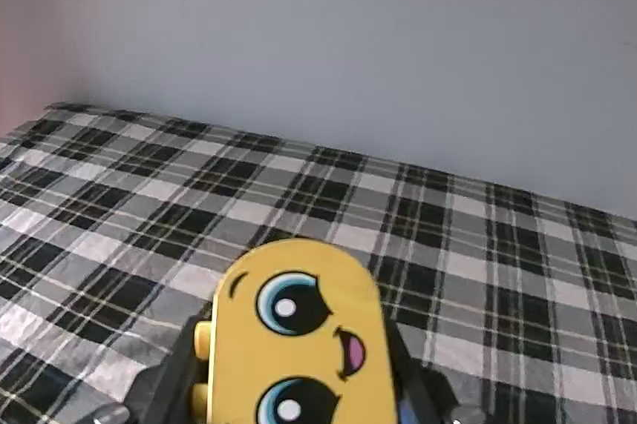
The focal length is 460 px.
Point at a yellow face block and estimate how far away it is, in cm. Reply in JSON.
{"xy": [301, 421], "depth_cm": 8.2}
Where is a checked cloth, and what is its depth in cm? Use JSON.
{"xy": [12, 297], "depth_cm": 20.9}
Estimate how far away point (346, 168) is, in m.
0.34
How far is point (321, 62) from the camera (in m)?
0.34
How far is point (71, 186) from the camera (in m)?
0.30
